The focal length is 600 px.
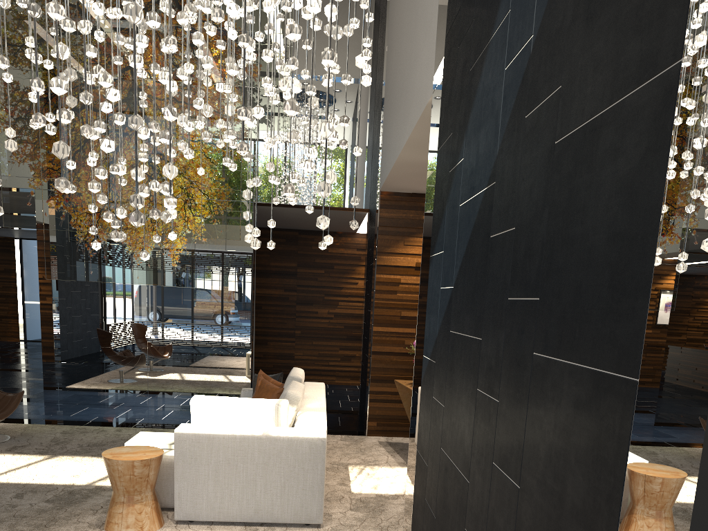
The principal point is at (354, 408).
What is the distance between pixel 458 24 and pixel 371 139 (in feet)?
17.2

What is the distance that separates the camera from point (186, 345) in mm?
8155

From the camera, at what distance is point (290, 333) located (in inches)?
437

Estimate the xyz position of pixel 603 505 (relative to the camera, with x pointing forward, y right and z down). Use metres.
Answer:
(1.24, 0.52, 0.20)

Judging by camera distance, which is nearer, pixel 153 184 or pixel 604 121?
pixel 604 121

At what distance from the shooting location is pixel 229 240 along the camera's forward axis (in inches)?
312

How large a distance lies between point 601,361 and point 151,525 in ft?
11.2

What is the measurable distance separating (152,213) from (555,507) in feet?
5.05

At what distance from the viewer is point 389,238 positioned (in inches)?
264

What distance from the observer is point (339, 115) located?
772 centimetres

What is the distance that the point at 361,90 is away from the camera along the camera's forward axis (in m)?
7.68

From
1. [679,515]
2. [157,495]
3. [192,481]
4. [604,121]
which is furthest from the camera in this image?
[157,495]

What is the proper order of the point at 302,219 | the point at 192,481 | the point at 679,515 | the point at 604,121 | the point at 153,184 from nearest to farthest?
the point at 679,515 < the point at 604,121 < the point at 153,184 < the point at 192,481 < the point at 302,219

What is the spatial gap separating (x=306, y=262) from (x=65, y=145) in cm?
942

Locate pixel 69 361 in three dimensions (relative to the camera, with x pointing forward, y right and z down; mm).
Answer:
(8102, -3866, -645)

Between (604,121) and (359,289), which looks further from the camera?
(359,289)

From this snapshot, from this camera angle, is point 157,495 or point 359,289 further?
point 359,289

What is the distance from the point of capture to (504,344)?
1946mm

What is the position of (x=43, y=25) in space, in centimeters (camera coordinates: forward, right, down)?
(653, -341, -419)

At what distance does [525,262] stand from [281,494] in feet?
9.03

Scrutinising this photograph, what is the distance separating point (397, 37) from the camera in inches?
214

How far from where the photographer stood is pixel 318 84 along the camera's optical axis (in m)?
7.64

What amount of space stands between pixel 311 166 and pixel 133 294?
680 cm
